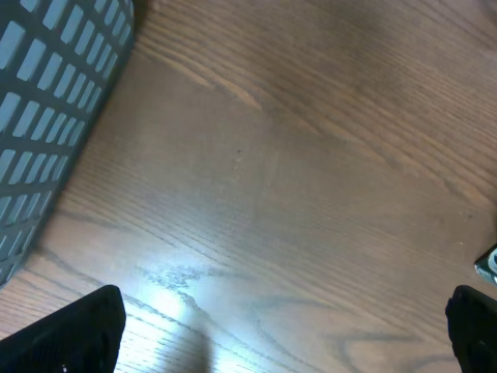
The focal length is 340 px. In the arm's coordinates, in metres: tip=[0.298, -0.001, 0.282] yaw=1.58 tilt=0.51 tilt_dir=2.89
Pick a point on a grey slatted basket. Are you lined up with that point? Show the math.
Grey slatted basket: at (39, 51)
Where the gripper would land: (244, 225)
Gap right in the image ≈ -0.138 m
Gap up in the image ≈ 0.123 m
Image right, in the arm's axes = (cos(yaw), sin(yaw)) = (cos(1.58), sin(1.58)) = (-0.009, 1.000)
Image up, in the arm's axes = (-sin(yaw), cos(yaw)) = (-1.000, -0.009)
Move = gap right * image right + gap up * image up = -0.138 * (-0.009, 1.000) + 0.123 * (-1.000, -0.009) = (-0.122, -0.139) m
Target = tip + move = (0.298, -0.001) + (-0.122, -0.139) = (0.176, -0.140) m
Length of the move = sqrt((-0.122)^2 + (-0.139)^2) = 0.185 m
Lined up (within 0.02 m)? 0.185 >= 0.02, so no
